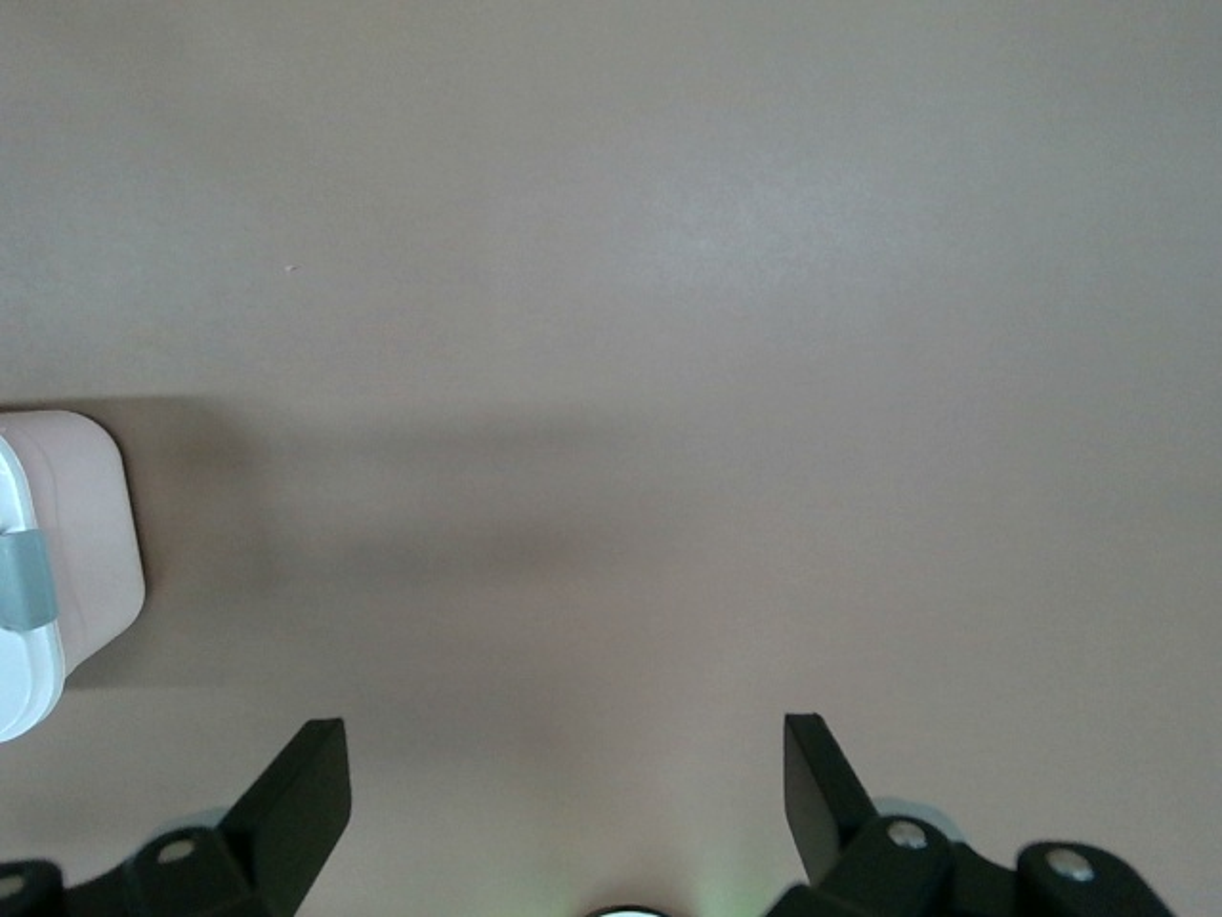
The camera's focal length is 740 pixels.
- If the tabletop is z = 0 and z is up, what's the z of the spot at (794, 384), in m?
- It's 0.000 meters up.
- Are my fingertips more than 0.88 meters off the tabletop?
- no
